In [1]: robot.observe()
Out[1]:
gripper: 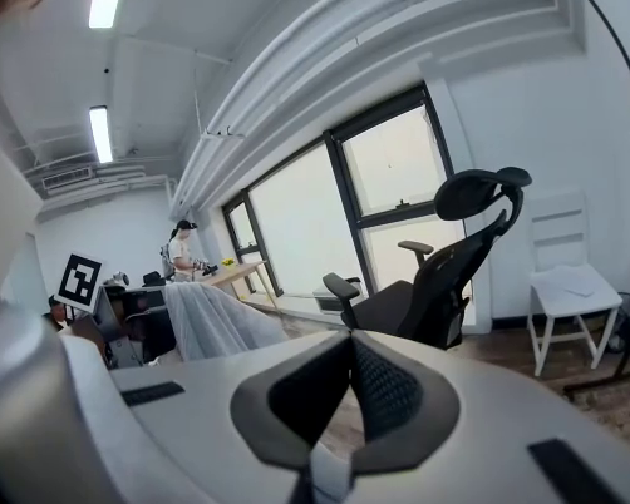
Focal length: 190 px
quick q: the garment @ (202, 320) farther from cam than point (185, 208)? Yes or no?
No.
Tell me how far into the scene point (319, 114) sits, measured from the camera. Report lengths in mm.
1222
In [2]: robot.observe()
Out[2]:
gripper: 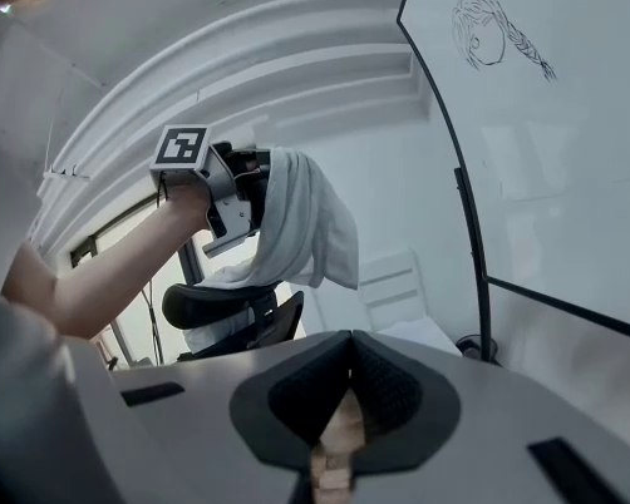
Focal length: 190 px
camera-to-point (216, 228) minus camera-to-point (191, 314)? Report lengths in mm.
-172
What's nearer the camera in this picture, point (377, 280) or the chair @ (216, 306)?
chair @ (216, 306)
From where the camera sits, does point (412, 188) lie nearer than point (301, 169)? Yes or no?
No.
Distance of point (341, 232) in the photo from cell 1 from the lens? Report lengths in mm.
1788
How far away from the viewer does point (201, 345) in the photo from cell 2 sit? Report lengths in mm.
406
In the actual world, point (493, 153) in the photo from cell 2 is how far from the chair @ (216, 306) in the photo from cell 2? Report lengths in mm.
696
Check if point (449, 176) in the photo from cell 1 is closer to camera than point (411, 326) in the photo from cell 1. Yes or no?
No.
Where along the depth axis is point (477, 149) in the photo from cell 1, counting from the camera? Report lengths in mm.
679
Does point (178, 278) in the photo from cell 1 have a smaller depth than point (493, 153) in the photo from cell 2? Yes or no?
No.
